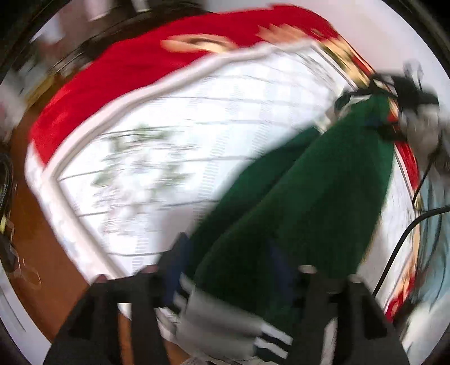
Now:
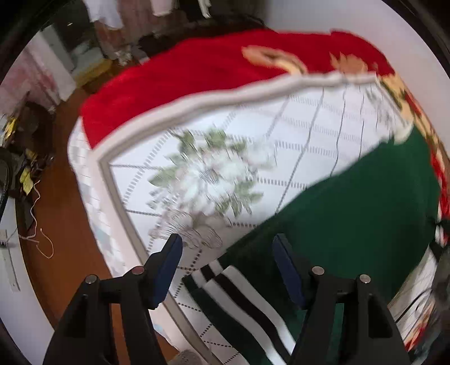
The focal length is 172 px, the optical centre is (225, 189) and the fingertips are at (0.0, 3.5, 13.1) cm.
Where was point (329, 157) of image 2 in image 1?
[260, 126]
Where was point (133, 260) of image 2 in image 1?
[95, 258]
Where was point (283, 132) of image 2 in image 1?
[207, 111]
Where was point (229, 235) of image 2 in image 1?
[166, 217]
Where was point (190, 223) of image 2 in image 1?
[131, 213]
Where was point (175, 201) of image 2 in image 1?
[115, 196]
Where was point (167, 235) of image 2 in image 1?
[116, 229]
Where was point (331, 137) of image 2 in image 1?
[261, 107]
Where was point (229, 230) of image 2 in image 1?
[165, 213]
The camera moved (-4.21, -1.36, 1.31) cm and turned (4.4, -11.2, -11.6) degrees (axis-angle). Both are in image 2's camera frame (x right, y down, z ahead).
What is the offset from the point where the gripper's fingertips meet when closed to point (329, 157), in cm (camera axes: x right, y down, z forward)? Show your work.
Match in image 1: (260, 126)
Lens distortion: too large to triangulate
Estimated depth ≈ 21.9 cm
Right of the camera ≈ 15.4 cm
Down from the camera ≈ -4.8 cm
From the fingertips = (right, down, depth) - fingertips = (15.4, -4.8, 21.9) - (0.0, 3.5, 13.1) = (15.4, -8.3, 8.8) cm
Would closing now pinch that exact spot? no
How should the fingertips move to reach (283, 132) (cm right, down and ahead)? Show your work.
Match in image 1: (207, 111)
Lens distortion: too large to triangulate
Estimated depth ≈ 22.5 cm
Right of the camera ≈ 8.1 cm
Down from the camera ≈ -8.1 cm
From the fingertips = (right, down, depth) - fingertips = (8.1, -8.1, 22.5) - (0.0, 3.5, 13.1) = (8.1, -11.6, 9.4) cm
Would closing now pinch that exact spot? no
